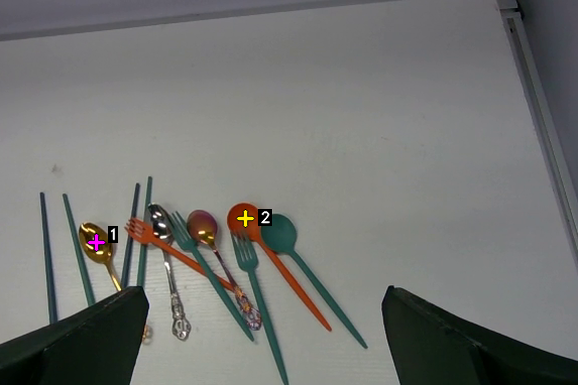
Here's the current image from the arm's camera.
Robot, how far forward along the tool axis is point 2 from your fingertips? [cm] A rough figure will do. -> 24 cm
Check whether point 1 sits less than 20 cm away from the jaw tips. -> no
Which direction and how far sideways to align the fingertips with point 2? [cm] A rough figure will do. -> 2 cm to the left
